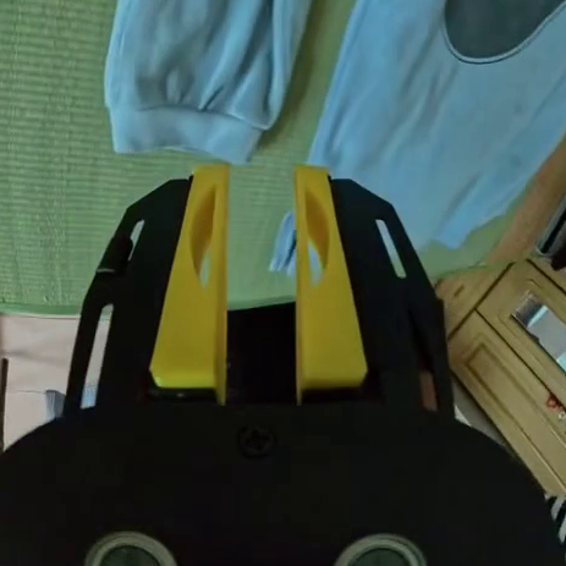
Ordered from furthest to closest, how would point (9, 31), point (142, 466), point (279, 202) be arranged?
1. point (279, 202)
2. point (9, 31)
3. point (142, 466)

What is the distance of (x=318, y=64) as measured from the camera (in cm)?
25.5

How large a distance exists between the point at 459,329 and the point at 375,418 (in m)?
2.16

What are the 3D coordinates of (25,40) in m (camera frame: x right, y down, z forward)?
(-0.176, -0.149, 0.148)

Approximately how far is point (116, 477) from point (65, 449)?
0.01 metres

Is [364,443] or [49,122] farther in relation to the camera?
[49,122]

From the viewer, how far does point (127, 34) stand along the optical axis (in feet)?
0.55

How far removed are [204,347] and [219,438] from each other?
2.1 centimetres

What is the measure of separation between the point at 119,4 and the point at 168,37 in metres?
0.04

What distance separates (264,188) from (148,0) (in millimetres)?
205

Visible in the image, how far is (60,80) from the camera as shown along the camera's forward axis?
179mm

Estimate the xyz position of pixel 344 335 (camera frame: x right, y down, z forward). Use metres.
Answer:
(0.013, 0.012, 0.077)

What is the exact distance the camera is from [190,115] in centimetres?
23.6

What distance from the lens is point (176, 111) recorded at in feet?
0.75

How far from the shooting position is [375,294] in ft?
0.28

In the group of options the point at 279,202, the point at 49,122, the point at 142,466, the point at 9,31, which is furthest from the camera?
the point at 279,202

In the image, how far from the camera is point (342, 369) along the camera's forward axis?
7.2cm

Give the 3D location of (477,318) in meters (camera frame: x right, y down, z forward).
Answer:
(1.095, 0.255, 1.827)

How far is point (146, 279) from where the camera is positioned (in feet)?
0.27

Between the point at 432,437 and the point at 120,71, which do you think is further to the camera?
the point at 120,71

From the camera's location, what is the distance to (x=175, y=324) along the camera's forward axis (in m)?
0.07

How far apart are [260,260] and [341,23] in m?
0.27

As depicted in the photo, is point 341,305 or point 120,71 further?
point 120,71
